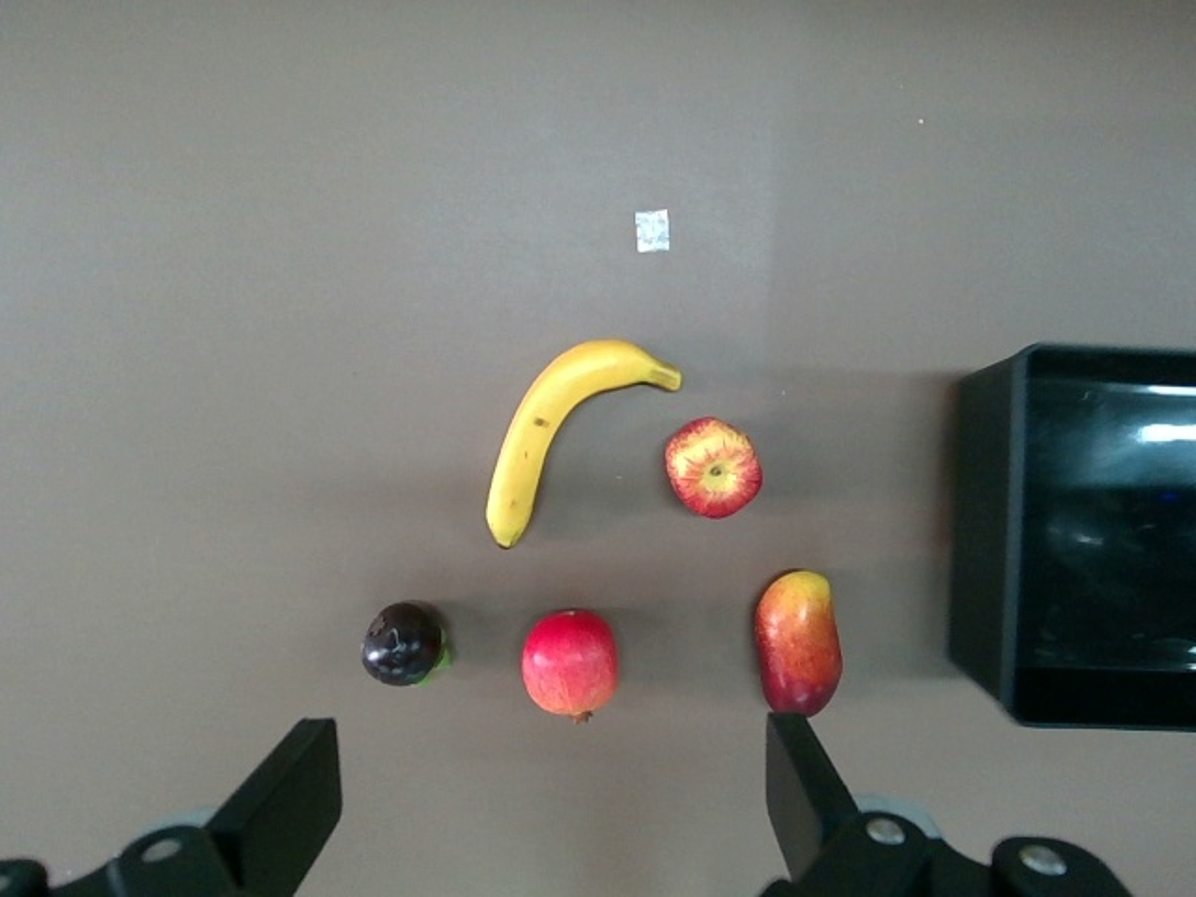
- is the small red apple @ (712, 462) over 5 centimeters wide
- Yes
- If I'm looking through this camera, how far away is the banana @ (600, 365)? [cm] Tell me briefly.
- 53 centimeters from the camera.
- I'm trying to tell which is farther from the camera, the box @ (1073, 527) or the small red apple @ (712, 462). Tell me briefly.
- Probably the box.
